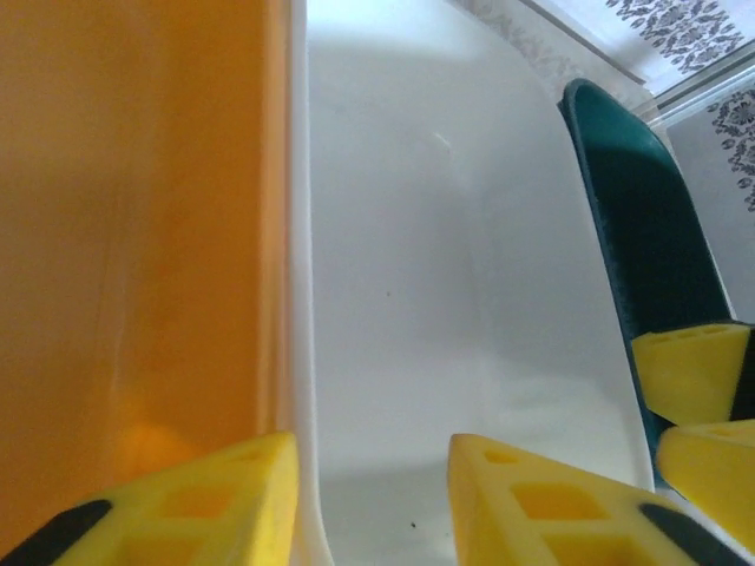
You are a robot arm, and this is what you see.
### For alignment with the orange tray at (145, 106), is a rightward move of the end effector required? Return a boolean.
false

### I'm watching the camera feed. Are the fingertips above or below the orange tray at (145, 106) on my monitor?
below

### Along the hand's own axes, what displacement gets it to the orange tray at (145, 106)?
83 millimetres left; 57 millimetres up; 109 millimetres forward

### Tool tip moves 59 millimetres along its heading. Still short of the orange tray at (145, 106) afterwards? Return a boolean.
true

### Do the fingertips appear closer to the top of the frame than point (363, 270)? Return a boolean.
false

